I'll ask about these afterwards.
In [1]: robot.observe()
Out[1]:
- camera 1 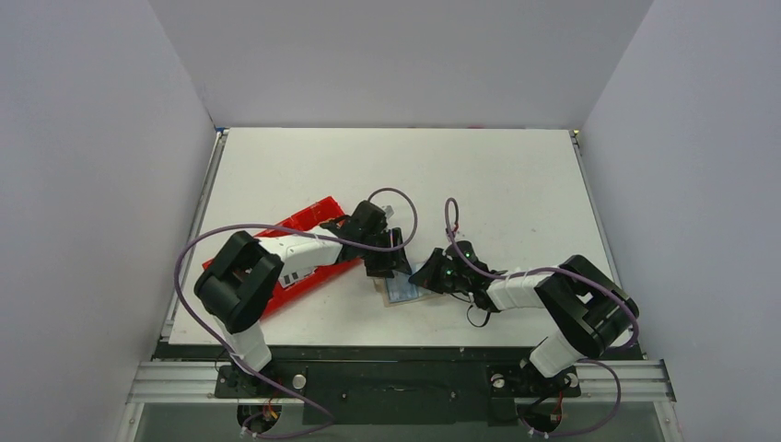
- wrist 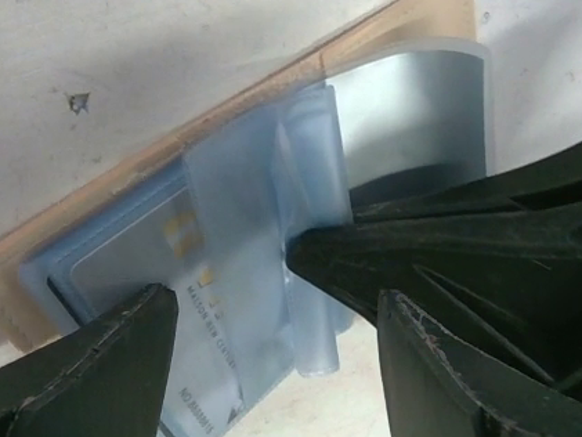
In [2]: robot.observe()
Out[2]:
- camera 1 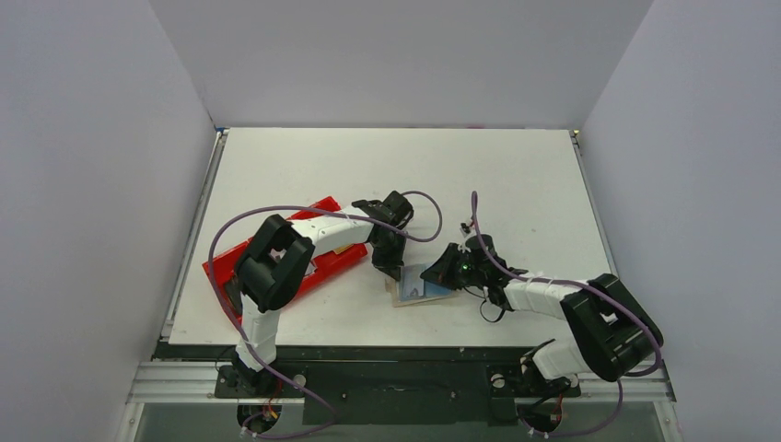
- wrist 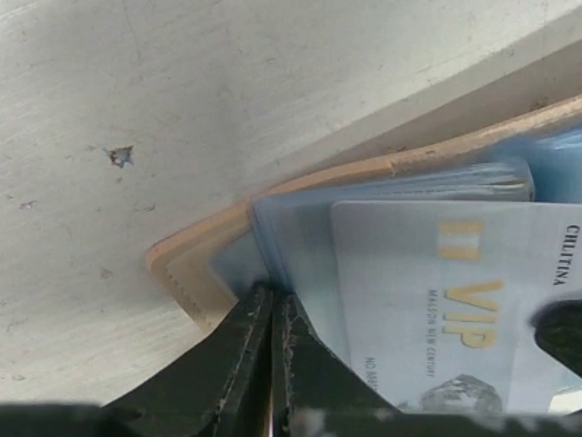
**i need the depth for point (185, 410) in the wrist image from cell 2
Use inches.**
3.0

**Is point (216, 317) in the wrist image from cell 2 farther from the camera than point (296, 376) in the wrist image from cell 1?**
no

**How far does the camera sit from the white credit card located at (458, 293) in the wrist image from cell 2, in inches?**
5.4

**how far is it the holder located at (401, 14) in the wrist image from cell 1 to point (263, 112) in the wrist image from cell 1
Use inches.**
2.1

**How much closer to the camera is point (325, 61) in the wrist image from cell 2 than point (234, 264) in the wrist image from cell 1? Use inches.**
2.0

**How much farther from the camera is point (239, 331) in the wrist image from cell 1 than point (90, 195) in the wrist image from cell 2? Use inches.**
2.4

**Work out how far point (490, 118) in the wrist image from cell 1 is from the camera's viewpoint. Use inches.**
8.5

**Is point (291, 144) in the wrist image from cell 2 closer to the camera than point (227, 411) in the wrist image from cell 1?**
yes

